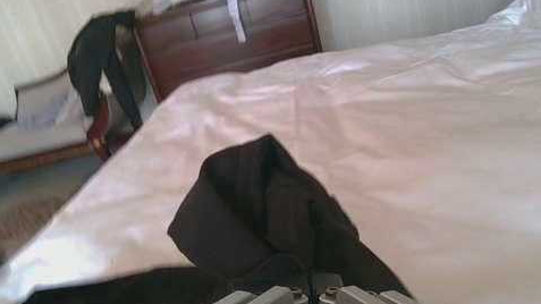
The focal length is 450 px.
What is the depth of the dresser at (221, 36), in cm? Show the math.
True size ≈ 115.0 cm
Endpoints: (144, 61), (312, 9)
Size in pixels = √((312 - 144)² + (61 - 9)²) = 176 px
Depth = focal length × true size / size in pixels = 450 × 115.0 / 176 = 294.0 cm
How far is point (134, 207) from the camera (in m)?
0.650
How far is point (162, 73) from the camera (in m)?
2.971
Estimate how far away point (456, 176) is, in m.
0.515
